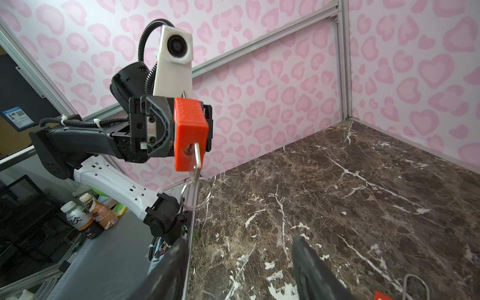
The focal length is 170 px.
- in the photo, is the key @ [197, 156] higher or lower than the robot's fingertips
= higher
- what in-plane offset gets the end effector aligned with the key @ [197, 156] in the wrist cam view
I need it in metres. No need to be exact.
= 0.03 left, 0.03 up
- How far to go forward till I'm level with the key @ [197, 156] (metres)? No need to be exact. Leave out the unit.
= 0.04
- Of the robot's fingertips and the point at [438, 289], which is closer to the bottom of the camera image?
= the point at [438, 289]
